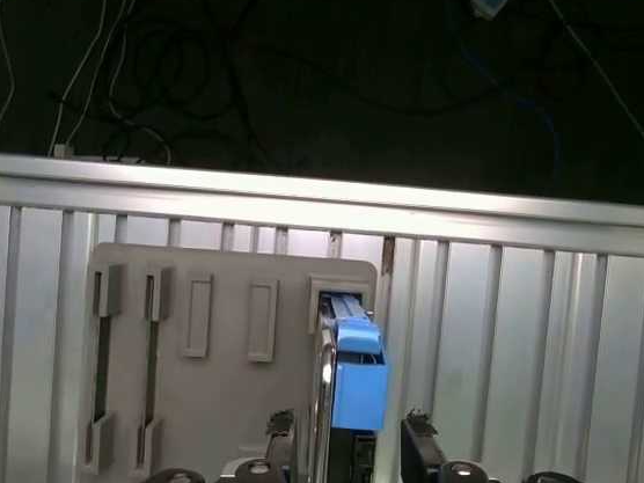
### Find the depth of the blue-railed dark disk at (x=357, y=382). Answer in metres. Roughly is fine. Digits only.
0.18

### Are the camera and the surface at (x=621, y=74) separated by more than 2 m? Reply YES or NO.
NO

### Estimate the camera's range to the surface at (x=476, y=42). Answer in metres. Roughly is fine. Digits only.
1.15

### Tell me the distance between the grey slotted stand at (x=220, y=387) and the blue-railed dark disk at (x=357, y=382). Answer in metres. Roughly is fine. Digits only.
0.18

### If I'm looking through this camera, how far away is the surface at (x=629, y=138)? Answer in metres. Roughly is fine. Digits only.
1.17

### Who's closer to the camera, the surface at (x=283, y=37) or the surface at (x=441, y=372)?
surface at (x=441, y=372)

### Is the separation between the grey slotted stand at (x=220, y=387) and the camera under 0.15 m? Reply YES or NO.
NO

